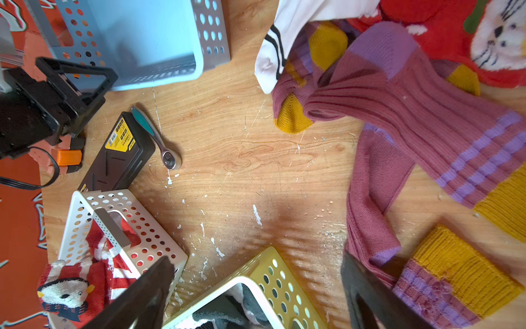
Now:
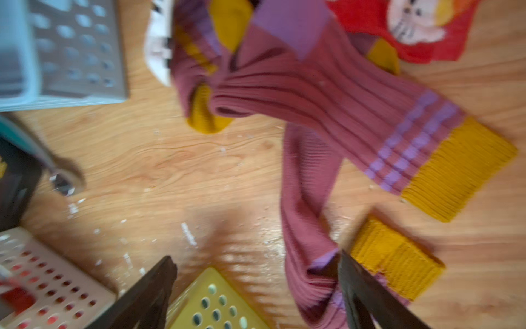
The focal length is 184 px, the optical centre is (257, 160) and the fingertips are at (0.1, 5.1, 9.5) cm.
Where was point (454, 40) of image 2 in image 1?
out of view
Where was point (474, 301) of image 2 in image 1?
out of view
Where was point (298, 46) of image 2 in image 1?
[388, 68]
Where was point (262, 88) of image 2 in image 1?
[353, 98]
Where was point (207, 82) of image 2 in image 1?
[296, 93]
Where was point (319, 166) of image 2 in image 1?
[389, 170]
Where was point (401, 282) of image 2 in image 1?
[469, 294]
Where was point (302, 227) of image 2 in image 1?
[369, 219]
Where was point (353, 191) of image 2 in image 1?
[420, 199]
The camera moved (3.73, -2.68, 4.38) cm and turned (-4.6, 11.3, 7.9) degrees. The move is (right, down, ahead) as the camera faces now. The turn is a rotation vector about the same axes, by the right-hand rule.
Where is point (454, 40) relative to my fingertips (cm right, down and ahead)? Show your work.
Match in image 1: out of view, so can't triangulate
Estimated depth: about 13.0 cm
Right of the camera: about 13.9 cm
Down from the camera: about -7.9 cm
From the fingertips = (right, down, depth) - fingertips = (13.9, -7.9, 13.0) - (0.1, 5.1, 9.5) = (13.8, -13.0, 3.5) cm
Between the fingers? no
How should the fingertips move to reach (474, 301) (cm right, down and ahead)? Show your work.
Match in image 1: out of view, so can't triangulate
Estimated depth: about 16.0 cm
Right of the camera: about 18.8 cm
Down from the camera: about 11.4 cm
From the fingertips = (right, down, depth) - fingertips = (18.8, 11.4, 16.0) - (0.1, 5.1, 9.5) = (18.7, 6.3, 6.5) cm
Between the fingers? no
